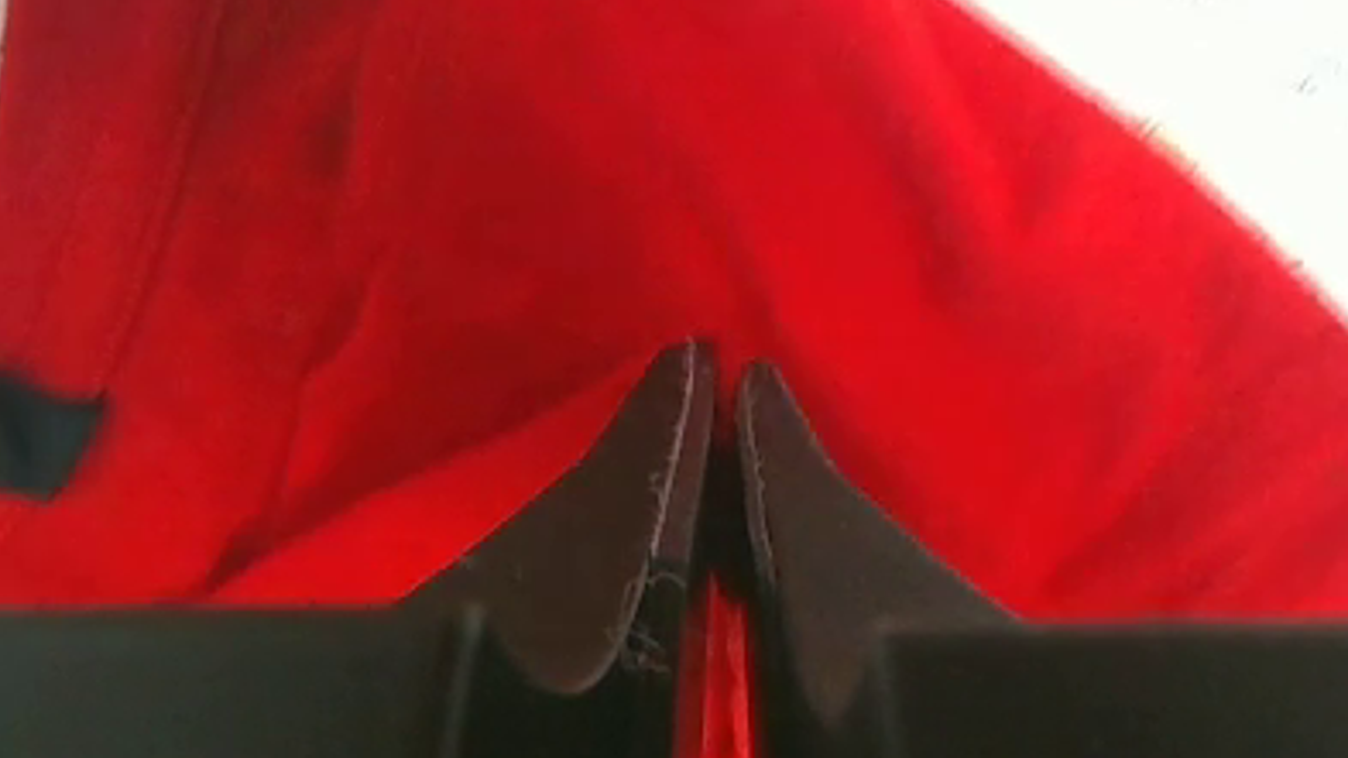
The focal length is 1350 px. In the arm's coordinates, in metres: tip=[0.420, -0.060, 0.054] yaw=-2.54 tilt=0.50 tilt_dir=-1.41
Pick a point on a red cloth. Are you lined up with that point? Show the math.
Red cloth: at (461, 66)
Spot straight below the gripper: (667, 270)
Gap right in the image ≈ -0.024 m
Gap up in the image ≈ 0.029 m
Image right, in the arm's axes = (cos(yaw), sin(yaw)) = (cos(-2.54), sin(-2.54)) = (-0.824, -0.566)
Image up, in the arm's axes = (-sin(yaw), cos(yaw)) = (0.566, -0.824)
Move = gap right × image right + gap up × image up = -0.024 × (-0.824, -0.566) + 0.029 × (0.566, -0.824) = (0.036, -0.010) m
New position = tip + move = (0.420, -0.060) + (0.036, -0.010) = (0.456, -0.070) m
Length of the move = √(0.036² + (-0.010)²) = 0.037 m
Lined up (within 0.02 m)? 0.037 ≥ 0.02, so no
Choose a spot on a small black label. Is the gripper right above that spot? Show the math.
Small black label: at (36, 433)
Spot straight below the gripper: (667, 270)
Gap right in the image ≈ -0.082 m
Gap up in the image ≈ -0.019 m
Image right, in the arm's axes = (cos(yaw), sin(yaw)) = (cos(-2.54), sin(-2.54)) = (-0.824, -0.566)
Image up, in the arm's axes = (-sin(yaw), cos(yaw)) = (0.566, -0.824)
Move = gap right × image right + gap up × image up = -0.082 × (-0.824, -0.566) + (-0.019) × (0.566, -0.824) = (0.057, 0.062) m
New position = tip + move = (0.420, -0.060) + (0.057, 0.062) = (0.477, 0.002) m
Length of the move = √(0.057² + 0.062²) = 0.084 m
Lined up (within 0.02 m)? 0.084 ≥ 0.02, so no
